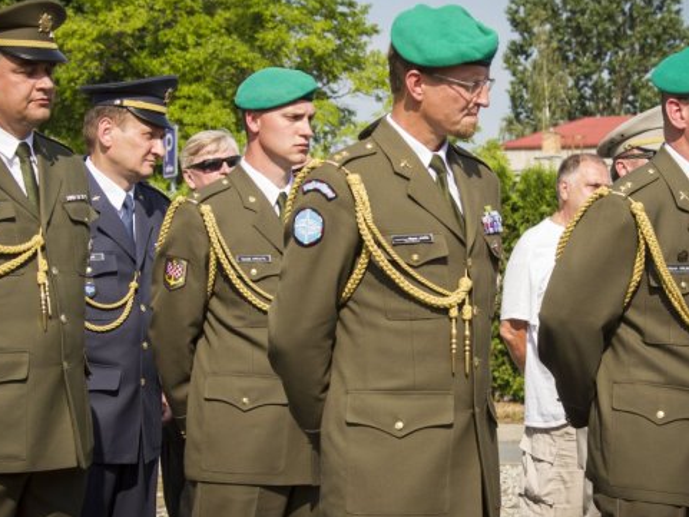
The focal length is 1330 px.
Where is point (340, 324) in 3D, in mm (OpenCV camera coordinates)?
(-13, 202, 4087)

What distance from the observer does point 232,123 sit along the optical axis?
29.0 meters

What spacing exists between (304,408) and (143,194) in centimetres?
264

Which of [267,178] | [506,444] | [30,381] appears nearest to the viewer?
[30,381]

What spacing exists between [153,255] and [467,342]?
2449mm

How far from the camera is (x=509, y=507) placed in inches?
403

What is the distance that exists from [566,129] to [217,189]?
69612 mm

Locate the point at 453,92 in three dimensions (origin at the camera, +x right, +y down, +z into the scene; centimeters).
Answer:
(33, -51, 405)

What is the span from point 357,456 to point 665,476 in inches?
42.2

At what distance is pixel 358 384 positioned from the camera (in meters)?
3.97

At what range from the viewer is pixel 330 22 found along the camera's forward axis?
31.5 m

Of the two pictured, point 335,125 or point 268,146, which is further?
point 335,125

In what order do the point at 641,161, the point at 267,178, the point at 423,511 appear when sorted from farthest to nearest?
the point at 641,161
the point at 267,178
the point at 423,511

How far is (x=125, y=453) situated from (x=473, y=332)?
2296mm

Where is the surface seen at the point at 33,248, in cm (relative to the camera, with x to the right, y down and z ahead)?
(-112, -4, 479)

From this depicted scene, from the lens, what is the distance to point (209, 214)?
5590 mm

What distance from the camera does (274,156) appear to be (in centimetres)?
584

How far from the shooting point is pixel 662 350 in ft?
14.4

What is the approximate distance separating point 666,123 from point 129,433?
8.76ft

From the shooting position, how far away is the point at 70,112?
100ft

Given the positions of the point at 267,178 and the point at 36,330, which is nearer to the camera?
the point at 36,330

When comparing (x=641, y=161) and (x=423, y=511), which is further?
(x=641, y=161)

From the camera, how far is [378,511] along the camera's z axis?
3.90 m
